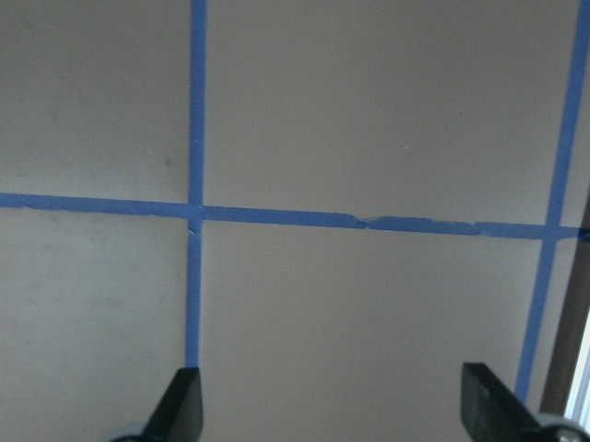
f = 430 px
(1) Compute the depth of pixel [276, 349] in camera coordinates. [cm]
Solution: 30.8 centimeters, roughly.
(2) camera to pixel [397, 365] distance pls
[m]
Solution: 0.310 meters or so.
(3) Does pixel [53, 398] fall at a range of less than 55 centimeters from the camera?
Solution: yes
